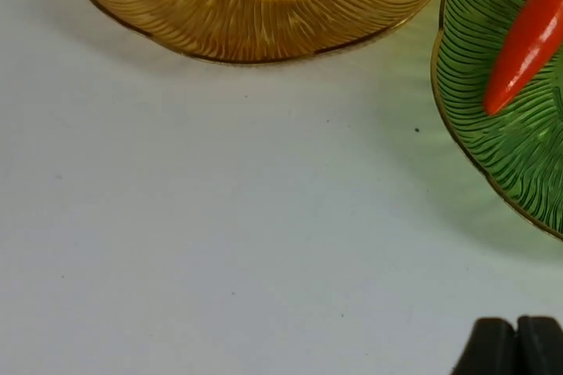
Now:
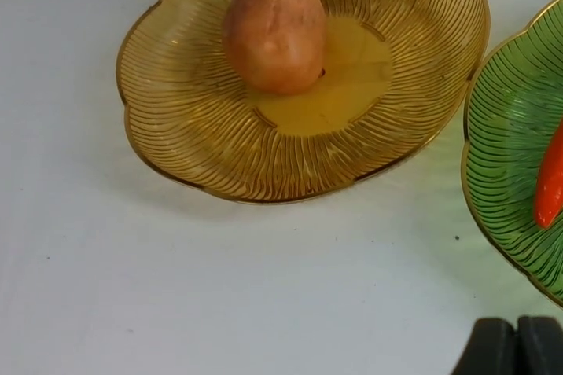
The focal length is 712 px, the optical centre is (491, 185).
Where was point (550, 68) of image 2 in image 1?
out of view
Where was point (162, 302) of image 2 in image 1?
[96, 153]
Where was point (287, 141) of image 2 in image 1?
[246, 1]
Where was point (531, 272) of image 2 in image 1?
[491, 173]
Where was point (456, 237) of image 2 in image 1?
[416, 130]
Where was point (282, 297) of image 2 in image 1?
[227, 165]
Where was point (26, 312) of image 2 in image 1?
out of view
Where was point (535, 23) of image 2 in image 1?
out of view
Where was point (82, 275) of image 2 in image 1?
[11, 113]
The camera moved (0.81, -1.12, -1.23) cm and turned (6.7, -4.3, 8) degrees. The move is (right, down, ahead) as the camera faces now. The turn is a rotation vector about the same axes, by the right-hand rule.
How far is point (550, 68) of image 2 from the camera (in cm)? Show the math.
In image 1: out of view, so can't triangulate
Depth ≈ 48.6 cm
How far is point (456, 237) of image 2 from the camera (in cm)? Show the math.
In image 1: (416, 130)
Lens distortion: small
Corrected for the turn = (416, 130) rotated by (-6.7, 4.3, -8) degrees = (469, 220)
Disparity in y = 220 - 237 = -17 px
Pixels from centre = 220 - 185 = 35 px
Depth = (focal length · move down - pixels from centre · move ahead) / disparity = (712 · (-1.12) - 35 · (-1.23)) / (-17) = (-797.44 - (-43.05)) / (-17) = -754.39 / (-17) = 44.4 cm
